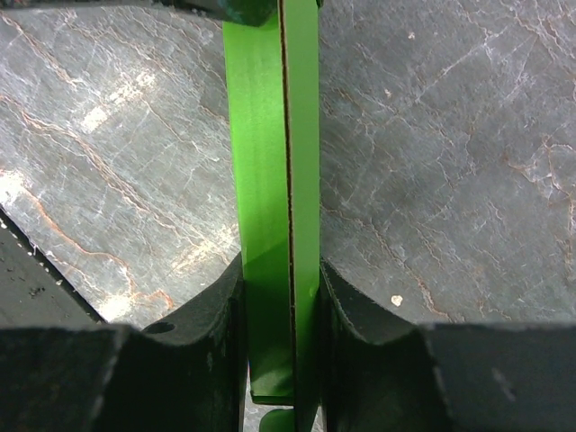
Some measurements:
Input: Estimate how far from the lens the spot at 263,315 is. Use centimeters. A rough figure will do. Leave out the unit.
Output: 11
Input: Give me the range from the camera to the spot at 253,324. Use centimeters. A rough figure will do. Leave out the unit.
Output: 11
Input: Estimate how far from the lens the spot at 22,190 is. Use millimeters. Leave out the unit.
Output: 180
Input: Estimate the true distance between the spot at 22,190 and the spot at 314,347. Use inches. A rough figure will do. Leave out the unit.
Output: 7
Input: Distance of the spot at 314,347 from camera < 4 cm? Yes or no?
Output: No.
